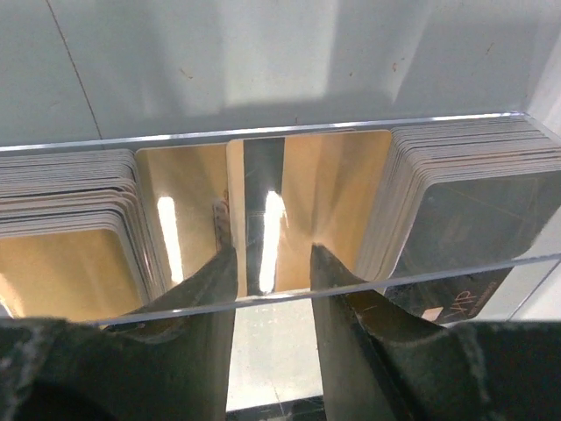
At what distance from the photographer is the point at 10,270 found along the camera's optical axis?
0.09m

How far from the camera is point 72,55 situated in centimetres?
9.3

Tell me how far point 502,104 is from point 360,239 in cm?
6.9

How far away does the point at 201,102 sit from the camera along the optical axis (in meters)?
0.11

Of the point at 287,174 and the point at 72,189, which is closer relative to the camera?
the point at 72,189

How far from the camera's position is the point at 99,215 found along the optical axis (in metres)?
0.09

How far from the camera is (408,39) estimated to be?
109 mm

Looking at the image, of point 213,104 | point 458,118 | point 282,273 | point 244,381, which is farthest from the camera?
point 244,381

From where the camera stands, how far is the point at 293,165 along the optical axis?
123 millimetres

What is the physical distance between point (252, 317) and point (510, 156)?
0.14 meters

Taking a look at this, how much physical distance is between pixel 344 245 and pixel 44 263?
4.06 inches

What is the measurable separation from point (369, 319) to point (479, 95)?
0.301 feet

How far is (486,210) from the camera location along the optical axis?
11.8cm

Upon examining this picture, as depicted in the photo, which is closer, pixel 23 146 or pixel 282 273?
pixel 23 146

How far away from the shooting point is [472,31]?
111mm

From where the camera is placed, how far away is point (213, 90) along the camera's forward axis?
0.353ft

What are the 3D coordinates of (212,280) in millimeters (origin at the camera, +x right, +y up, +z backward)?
(-19, -20, -106)

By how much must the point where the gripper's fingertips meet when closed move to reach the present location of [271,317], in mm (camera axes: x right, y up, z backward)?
(-2, -38, -49)

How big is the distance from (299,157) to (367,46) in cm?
3.8

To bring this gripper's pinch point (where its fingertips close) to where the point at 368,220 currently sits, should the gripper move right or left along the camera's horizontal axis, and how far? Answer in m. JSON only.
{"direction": "right", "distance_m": 0.036}

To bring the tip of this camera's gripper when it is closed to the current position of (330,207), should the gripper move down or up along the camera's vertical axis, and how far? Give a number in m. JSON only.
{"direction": "up", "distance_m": 0.019}

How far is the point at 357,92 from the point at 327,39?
2.0 cm

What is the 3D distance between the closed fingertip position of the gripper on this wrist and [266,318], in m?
0.06

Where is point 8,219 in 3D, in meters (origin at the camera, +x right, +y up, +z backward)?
(-0.064, -0.002, -0.087)

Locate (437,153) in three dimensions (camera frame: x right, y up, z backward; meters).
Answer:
(0.048, 0.017, -0.116)

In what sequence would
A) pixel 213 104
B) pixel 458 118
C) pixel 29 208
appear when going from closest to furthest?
1. pixel 29 208
2. pixel 213 104
3. pixel 458 118
